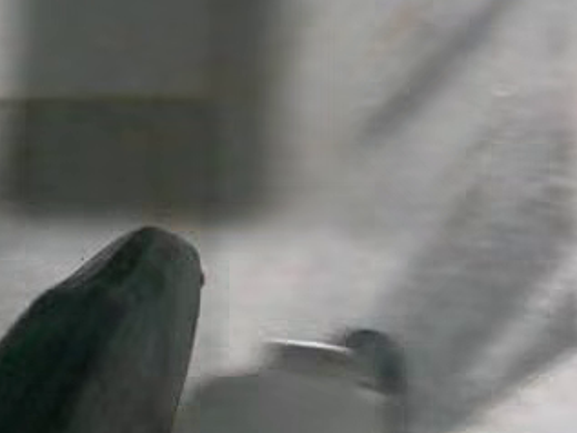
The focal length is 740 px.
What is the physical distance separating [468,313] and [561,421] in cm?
12.1

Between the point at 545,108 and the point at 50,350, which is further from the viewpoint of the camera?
the point at 545,108

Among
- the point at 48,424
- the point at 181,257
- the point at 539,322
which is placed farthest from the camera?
the point at 539,322

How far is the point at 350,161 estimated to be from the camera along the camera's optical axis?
0.660 m

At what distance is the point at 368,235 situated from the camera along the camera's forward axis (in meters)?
0.649

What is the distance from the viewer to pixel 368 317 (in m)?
0.640

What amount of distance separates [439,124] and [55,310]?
60.6 cm

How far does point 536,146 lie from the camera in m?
0.640

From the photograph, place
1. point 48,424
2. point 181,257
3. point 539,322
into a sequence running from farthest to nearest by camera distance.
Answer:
1. point 539,322
2. point 181,257
3. point 48,424

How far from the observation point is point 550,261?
0.626 meters

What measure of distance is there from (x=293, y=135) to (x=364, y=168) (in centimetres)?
7.1

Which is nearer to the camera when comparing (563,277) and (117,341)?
(117,341)

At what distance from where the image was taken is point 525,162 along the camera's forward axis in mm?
639

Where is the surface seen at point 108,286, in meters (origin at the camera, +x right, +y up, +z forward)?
(-0.019, -0.007, 0.080)

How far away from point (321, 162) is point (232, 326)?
16.4 centimetres

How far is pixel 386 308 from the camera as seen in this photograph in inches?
25.17

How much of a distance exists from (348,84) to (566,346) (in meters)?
0.301

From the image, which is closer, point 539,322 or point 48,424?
point 48,424

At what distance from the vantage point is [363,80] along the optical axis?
2.187 ft

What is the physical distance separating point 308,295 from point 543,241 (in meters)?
0.211

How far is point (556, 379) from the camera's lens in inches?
24.19

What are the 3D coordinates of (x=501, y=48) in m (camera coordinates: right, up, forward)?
(0.192, 0.153, 0.654)

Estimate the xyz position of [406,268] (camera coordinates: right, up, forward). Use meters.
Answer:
(0.104, -0.045, 0.641)
